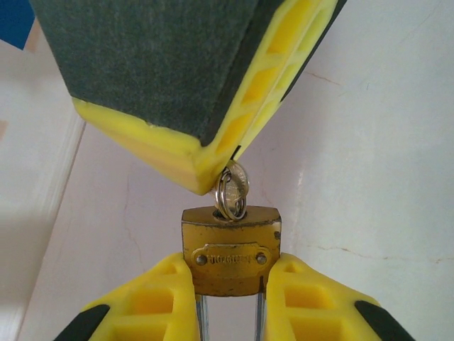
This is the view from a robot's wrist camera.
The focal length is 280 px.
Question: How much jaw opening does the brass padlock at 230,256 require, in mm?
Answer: around 29 mm

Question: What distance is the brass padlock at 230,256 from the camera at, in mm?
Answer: around 80 mm

